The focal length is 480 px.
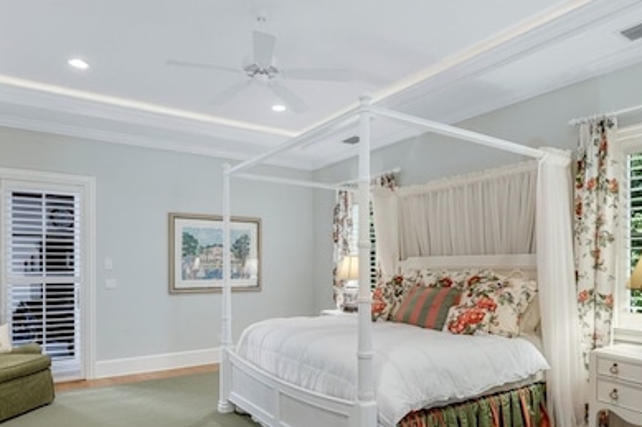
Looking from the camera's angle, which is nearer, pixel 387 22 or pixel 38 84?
pixel 387 22

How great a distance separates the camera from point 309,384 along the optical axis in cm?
291

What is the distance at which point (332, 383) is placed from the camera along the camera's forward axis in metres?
2.74

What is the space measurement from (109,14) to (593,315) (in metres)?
3.92

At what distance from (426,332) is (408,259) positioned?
1510 millimetres

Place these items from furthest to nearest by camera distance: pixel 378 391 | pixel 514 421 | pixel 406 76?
pixel 406 76 → pixel 514 421 → pixel 378 391

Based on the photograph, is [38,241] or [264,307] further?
[264,307]

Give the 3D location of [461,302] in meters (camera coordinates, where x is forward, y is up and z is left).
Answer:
(3.64, -0.70, -1.08)

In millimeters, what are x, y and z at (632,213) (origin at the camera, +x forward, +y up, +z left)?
(3477, -14, -2232)

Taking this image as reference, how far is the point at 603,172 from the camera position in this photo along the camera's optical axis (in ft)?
11.5

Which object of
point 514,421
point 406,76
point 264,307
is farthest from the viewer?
point 264,307

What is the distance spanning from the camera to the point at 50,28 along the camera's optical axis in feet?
10.9

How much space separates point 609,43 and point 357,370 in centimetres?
273

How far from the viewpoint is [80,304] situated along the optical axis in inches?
197

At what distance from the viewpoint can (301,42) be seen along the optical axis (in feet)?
11.4

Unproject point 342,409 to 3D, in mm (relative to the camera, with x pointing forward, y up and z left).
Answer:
(2585, -1110, -119)

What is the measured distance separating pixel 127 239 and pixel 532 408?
4.41 meters

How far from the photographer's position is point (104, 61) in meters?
3.84

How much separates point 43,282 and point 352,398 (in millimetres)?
3872

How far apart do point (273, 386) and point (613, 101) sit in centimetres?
321

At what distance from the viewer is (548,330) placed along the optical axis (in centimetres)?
343

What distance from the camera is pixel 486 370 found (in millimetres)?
2989

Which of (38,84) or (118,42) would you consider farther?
(38,84)
